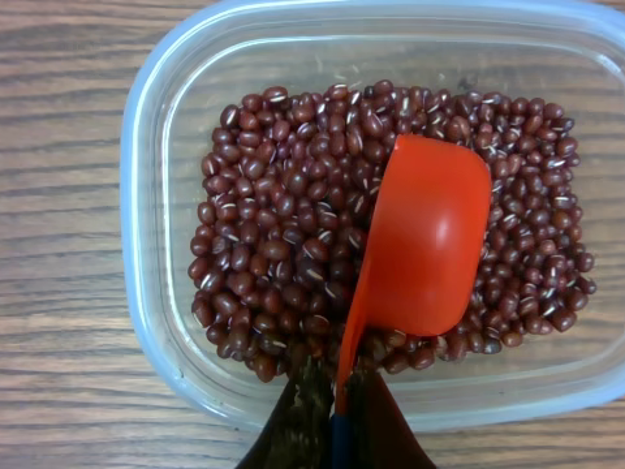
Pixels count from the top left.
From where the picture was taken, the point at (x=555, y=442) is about 0.19 meters away.
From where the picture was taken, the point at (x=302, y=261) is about 0.12 meters away.
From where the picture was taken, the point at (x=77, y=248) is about 0.18 meters away.
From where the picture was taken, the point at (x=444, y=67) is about 0.18 meters away.
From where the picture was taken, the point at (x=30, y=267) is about 0.18 meters away.
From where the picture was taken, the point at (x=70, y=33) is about 0.18 meters away.
